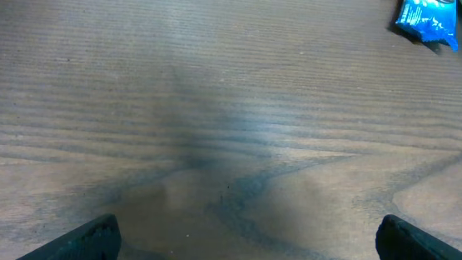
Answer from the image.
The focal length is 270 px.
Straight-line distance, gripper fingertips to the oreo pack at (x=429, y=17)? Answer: 0.289 meters
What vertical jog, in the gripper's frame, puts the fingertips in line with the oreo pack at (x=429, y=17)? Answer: 0.060 meters up
